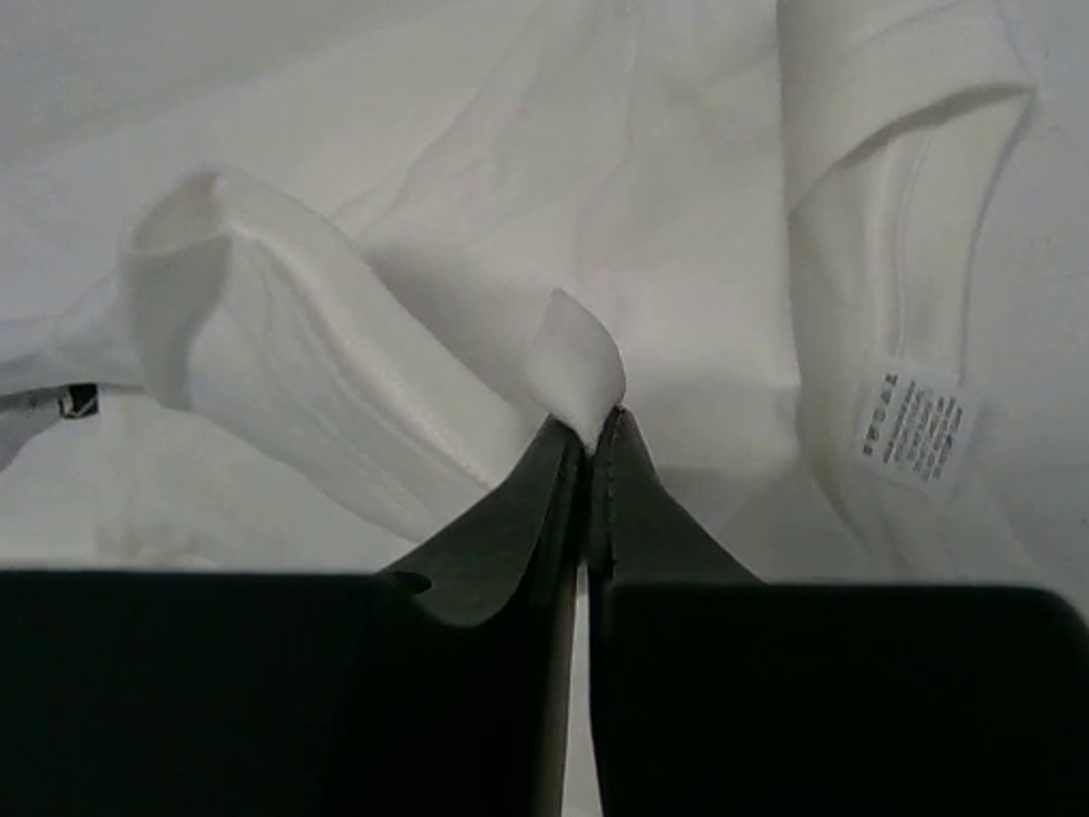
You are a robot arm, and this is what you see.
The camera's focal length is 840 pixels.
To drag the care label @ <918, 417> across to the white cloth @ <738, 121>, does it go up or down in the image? up
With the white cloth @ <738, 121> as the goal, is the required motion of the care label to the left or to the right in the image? left
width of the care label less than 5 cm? yes
